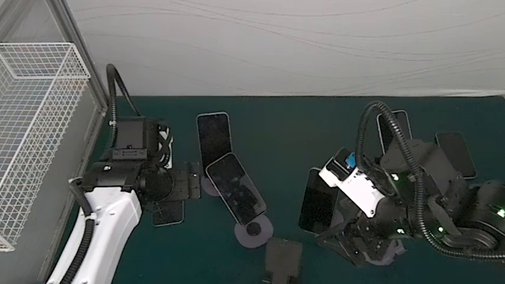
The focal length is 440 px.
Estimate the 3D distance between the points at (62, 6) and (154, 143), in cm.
56.1
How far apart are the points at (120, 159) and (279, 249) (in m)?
0.345
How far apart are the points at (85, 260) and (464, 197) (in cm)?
42.8
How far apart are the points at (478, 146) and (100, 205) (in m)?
0.937
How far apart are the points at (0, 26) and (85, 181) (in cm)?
45.1
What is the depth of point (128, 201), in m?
0.546
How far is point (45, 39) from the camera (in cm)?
99.4
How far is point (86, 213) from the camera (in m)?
0.525
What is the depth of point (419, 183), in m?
0.482
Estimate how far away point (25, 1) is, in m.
0.872
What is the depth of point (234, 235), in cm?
97.3
